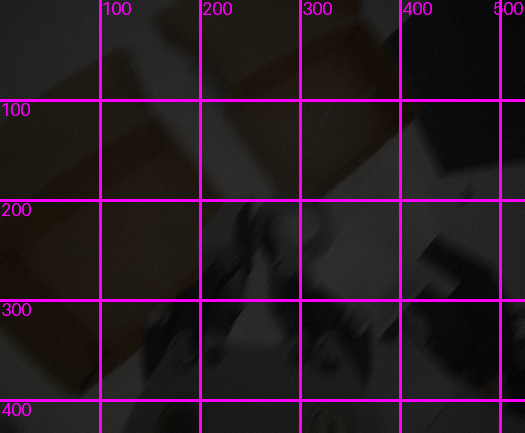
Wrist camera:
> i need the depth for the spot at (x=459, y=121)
Roughly 78.2 cm.
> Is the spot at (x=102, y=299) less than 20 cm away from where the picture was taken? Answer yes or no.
no
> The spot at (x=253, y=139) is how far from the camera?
I'd estimate 31.2 cm.
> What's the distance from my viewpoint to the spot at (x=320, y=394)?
Somewhere near 5.1 cm.
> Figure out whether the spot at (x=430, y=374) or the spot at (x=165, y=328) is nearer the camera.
The spot at (x=165, y=328) sits closer.
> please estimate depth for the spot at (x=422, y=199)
Roughly 45.5 cm.
